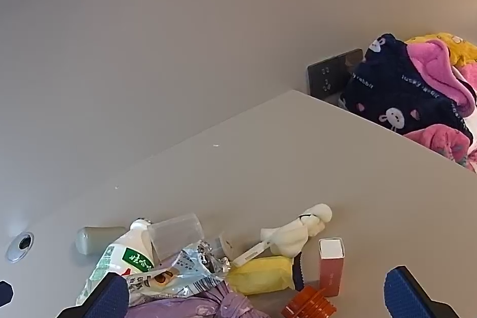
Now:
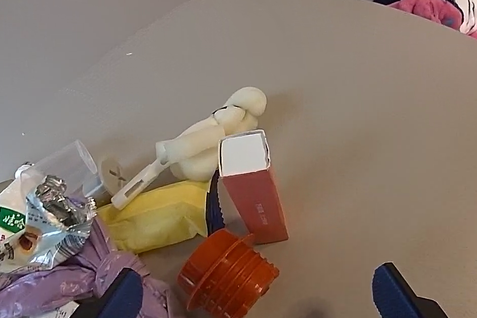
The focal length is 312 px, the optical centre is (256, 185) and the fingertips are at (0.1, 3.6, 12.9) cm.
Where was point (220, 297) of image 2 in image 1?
out of view
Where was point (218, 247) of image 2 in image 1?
[308, 294]
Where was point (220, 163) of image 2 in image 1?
[309, 250]
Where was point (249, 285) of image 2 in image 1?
[322, 314]
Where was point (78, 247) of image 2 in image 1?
[210, 286]
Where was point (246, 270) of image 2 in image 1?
[321, 307]
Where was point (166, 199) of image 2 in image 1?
[269, 265]
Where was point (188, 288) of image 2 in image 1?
[288, 315]
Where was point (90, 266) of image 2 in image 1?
[215, 298]
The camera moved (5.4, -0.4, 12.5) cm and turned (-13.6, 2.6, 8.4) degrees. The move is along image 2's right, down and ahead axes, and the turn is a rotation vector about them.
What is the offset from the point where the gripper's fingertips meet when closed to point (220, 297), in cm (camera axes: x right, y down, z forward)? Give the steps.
Match in image 1: out of view, so can't triangulate
Depth by eye ≈ 12.0 cm
Right of the camera ≈ -1.5 cm
Down from the camera ≈ 4.5 cm
From the fingertips = (right, down, depth) − fingertips = (-1.5, 4.5, 12.0) − (0.1, 3.6, 12.9) = (-1.6, 0.9, -0.9) cm
Would closing now pinch that exact spot? yes
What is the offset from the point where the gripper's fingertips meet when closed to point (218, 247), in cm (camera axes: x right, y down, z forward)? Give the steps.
Match in image 1: (308, 294)
Lens distortion: small
Corrected for the turn = (308, 294) rotated by (13.6, -2.6, -8.4) degrees = (301, 209)
Disparity in x = 301 − 218 = 83 px
Pixels from centre = 301 − 256 = 45 px
Depth = (focal length × move right − pixels from centre × move ahead) ÷ disparity = (312 × 5.4 − 45 × 12.5) ÷ 83 = (1684.8 − 562.5) ÷ 83 = 1122.3 ÷ 83 = 13.5 cm
Right of the camera = (x − centre x) × depth ÷ focal length = (218 − 256) × 13.5 ÷ 312 = -1.6 cm
Down from the camera = (y − centre y) × depth ÷ focal length = (247 − 185) × 13.5 ÷ 312 = 2.7 cm
From the fingertips = (right, down, depth) − fingertips = (-1.6, 2.7, 13.5) − (0.1, 3.6, 12.9) = (-1.7, -0.9, 0.6) cm
Would closing now pinch that exact spot? maybe
